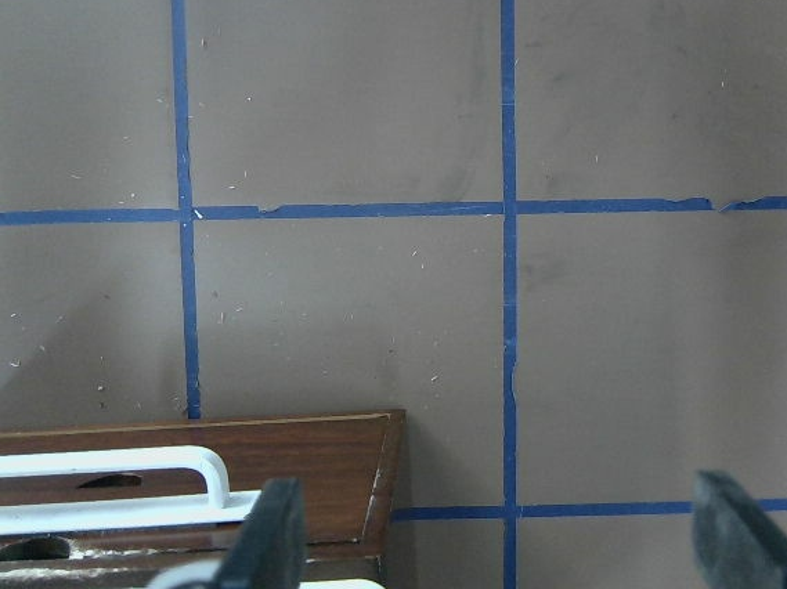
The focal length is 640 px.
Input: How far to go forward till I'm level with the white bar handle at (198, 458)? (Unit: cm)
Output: Around 19.2 centimeters forward.
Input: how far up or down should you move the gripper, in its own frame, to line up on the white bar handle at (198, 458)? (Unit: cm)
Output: Move the gripper 7.5 centimeters down.
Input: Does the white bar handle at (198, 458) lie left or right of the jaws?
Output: Looks like left.
